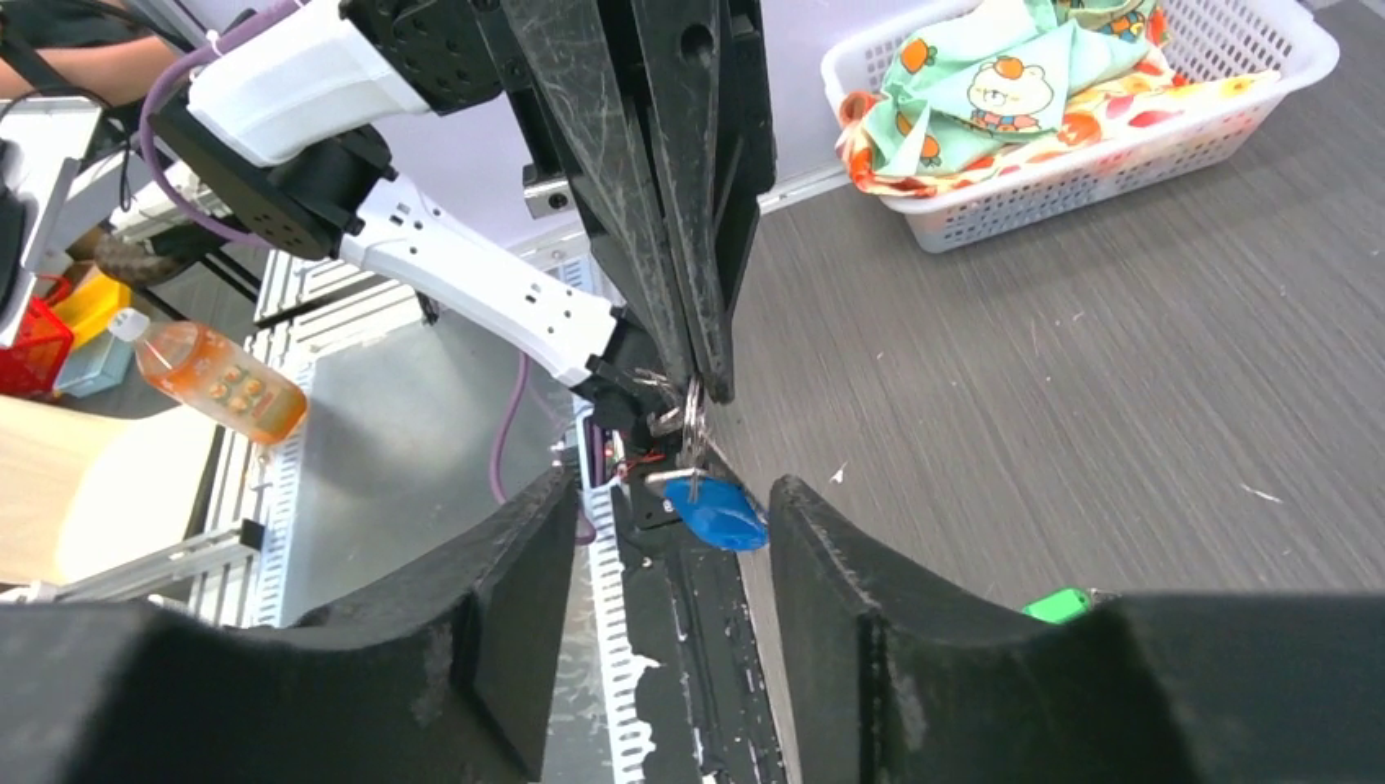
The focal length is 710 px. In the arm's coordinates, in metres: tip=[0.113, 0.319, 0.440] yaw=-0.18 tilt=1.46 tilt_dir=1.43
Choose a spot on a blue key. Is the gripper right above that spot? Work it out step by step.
Blue key: pixel (719, 515)
Where the gripper would land: (854, 747)
Error right in the image ≈ 0.003 m
Error up in the image ≈ 0.008 m
Image right, in the arm's axes = (cos(yaw), sin(yaw)) = (cos(-0.18), sin(-0.18)) = (0.984, -0.179)
Image up, in the arm's axes = (-sin(yaw), cos(yaw)) = (0.179, 0.984)
Move = error right × image right + error up × image up = 0.003 × (0.984, -0.179) + 0.008 × (0.179, 0.984) = (0.004, 0.007) m
Target = tip + move = (0.113, 0.319) + (0.004, 0.007) = (0.117, 0.326) m
Length of the move = √(0.004² + 0.007²) = 0.008 m
Lined up (within 0.02 m)? 0.008 < 0.02, so yes
